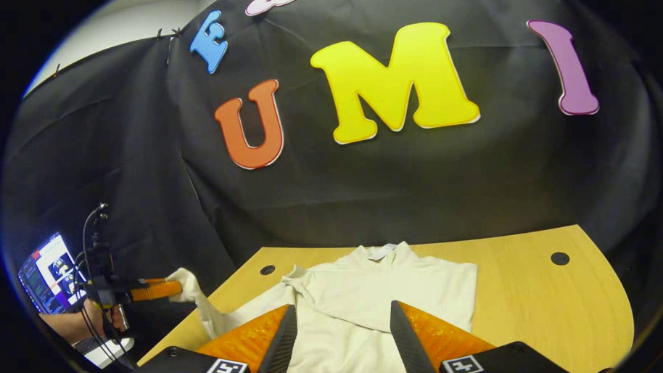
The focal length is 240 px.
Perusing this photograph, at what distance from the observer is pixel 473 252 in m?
0.49

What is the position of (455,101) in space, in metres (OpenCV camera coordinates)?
(0.264, -0.217, 0.427)

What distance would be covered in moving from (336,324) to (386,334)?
0.373 feet

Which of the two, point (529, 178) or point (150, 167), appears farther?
point (150, 167)

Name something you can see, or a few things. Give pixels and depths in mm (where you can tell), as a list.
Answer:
- garment (379, 303): 424 mm
- sleeve (197, 296)
- screen (46, 281)

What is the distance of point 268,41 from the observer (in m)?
0.57

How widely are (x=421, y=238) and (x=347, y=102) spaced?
459 mm

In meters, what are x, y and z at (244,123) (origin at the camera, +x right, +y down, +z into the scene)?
(-0.285, -0.239, 0.706)

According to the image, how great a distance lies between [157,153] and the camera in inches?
31.06

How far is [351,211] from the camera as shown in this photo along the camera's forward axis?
0.66m

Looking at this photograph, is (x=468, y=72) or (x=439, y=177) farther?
(x=439, y=177)

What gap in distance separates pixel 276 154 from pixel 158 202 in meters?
0.59

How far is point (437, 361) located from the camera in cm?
6.4

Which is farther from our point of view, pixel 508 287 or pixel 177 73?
pixel 177 73

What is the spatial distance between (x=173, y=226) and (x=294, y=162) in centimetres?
64.1

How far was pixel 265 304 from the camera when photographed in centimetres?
49.2

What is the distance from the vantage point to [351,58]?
1.602ft

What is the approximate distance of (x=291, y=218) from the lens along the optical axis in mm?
765
